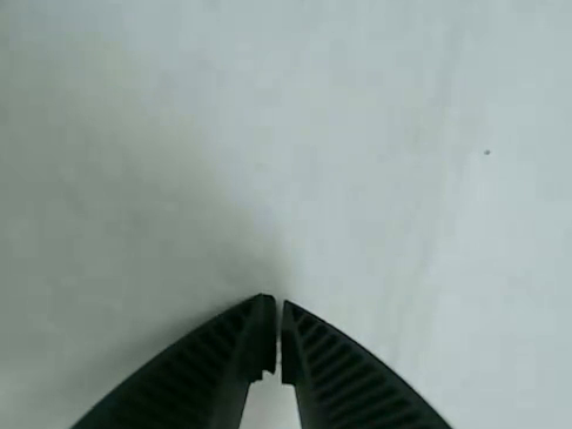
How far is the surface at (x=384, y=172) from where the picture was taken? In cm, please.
11.9 cm
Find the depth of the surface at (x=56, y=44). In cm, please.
10.8 cm
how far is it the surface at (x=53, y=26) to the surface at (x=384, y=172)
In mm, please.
74 mm
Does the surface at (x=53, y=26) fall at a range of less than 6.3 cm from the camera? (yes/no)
no
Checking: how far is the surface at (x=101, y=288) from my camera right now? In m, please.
0.115 m
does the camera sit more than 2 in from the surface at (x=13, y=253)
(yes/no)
yes
